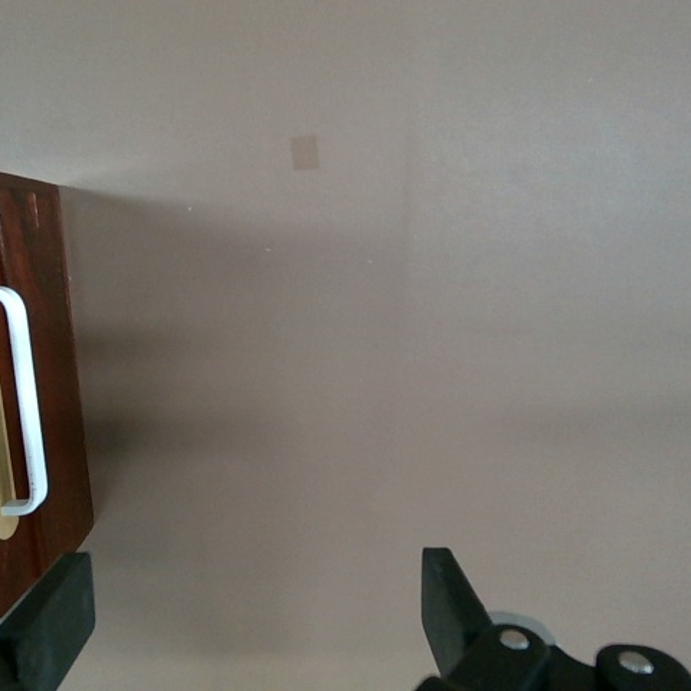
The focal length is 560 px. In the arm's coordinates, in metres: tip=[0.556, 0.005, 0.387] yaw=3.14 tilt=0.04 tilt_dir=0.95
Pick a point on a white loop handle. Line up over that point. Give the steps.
White loop handle: at (20, 341)
Spot straight below the gripper: (290, 327)
Gap right in the image: about -0.184 m
Gap up in the image: about 0.016 m (measured parallel to the ground, though from here the point appears below the landing spot)
Image right, in the arm's axes = (cos(yaw), sin(yaw)) = (cos(3.14), sin(3.14)) = (-1.000, 0.002)
Image up, in the arm's axes = (-sin(yaw), cos(yaw)) = (-0.002, -1.000)
Move = gap right * image right + gap up * image up = -0.184 * (-1.000, 0.002) + 0.016 * (-0.002, -1.000) = (0.184, -0.016) m
Goal = tip + move = (0.556, 0.005) + (0.184, -0.016) = (0.740, -0.011) m
Distance to move = sqrt(0.184^2 + (-0.016)^2) = 0.185 m
Lined up already (within 0.02 m)? 0.185 >= 0.02, so no
